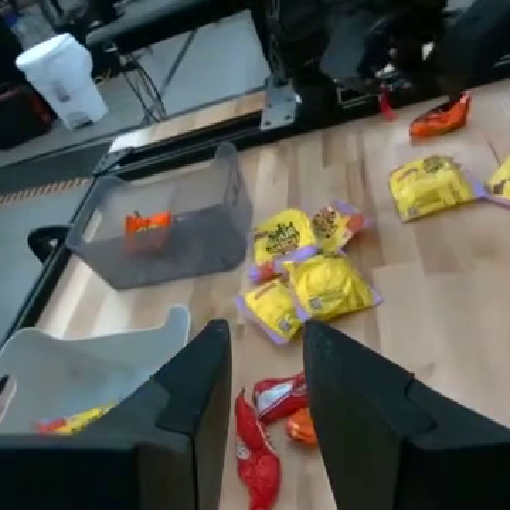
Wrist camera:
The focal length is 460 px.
- the red candy packet seen at [258, 459] distance from fingertips: 25 centimeters.
